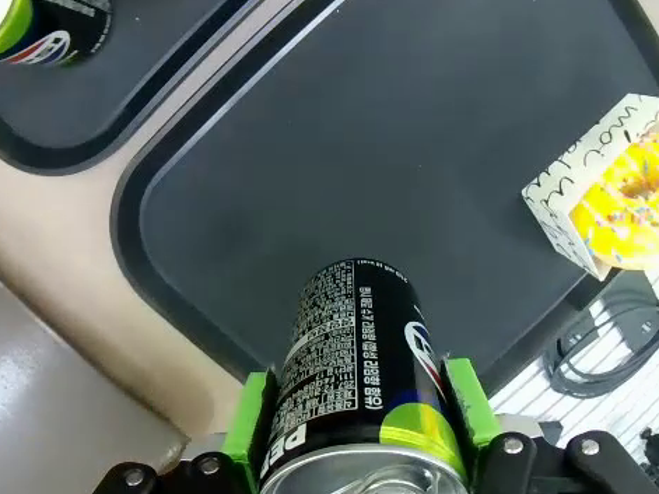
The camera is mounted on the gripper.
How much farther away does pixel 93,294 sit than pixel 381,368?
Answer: Pixel 93,294 is 14.6 centimeters farther back.
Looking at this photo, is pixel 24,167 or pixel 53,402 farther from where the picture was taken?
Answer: Looks like pixel 53,402.
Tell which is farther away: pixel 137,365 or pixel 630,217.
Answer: pixel 137,365
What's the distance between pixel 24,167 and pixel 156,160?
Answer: Somewhere around 7.5 centimeters.
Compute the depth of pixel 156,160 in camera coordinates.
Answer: About 25.4 centimeters.
